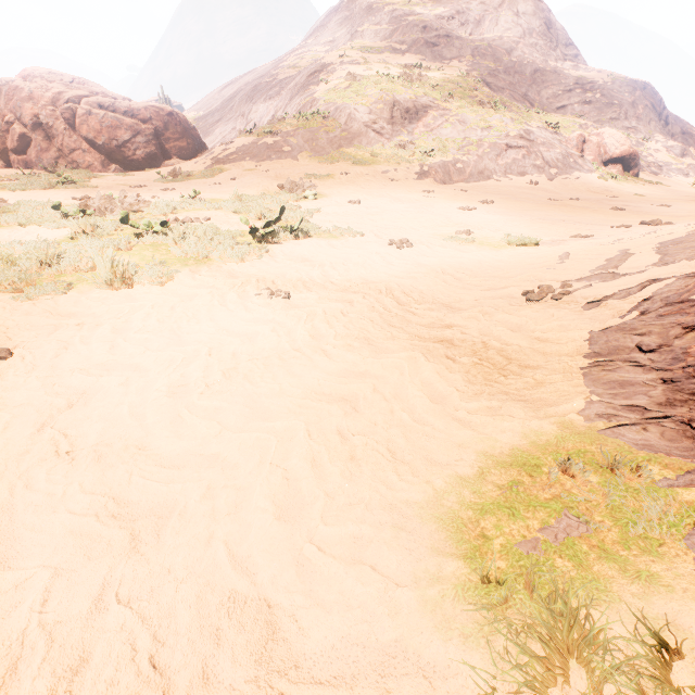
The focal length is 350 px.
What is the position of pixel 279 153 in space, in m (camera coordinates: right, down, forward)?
(-3.64, -10.41, 18.66)

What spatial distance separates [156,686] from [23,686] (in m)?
0.46

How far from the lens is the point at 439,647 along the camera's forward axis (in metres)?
1.19

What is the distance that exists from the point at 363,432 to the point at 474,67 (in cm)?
4926

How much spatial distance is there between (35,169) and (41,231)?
17256 mm

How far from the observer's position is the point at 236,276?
5.10 metres

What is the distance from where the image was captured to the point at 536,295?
380cm

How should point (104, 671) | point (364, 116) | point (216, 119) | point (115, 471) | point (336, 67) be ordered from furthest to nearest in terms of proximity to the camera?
point (216, 119) → point (336, 67) → point (364, 116) → point (115, 471) → point (104, 671)

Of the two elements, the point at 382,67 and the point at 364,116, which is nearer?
the point at 364,116

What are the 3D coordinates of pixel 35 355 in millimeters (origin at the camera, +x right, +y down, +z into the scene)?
(-2720, 71, 3027)

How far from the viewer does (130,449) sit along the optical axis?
216 cm

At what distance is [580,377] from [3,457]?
381cm

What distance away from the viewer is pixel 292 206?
1054cm

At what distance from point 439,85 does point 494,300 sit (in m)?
30.8

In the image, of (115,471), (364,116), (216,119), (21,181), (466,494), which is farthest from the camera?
(216,119)

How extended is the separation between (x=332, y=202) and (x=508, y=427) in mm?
11364

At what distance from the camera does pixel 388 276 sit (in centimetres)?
527

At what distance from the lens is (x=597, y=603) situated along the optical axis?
121cm

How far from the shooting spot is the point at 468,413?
2.47 metres

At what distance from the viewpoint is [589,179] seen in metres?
21.5

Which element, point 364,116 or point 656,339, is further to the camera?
point 364,116

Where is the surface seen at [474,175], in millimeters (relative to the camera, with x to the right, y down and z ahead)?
(7020, -9550, 19281)

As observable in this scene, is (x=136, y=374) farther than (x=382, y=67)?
No
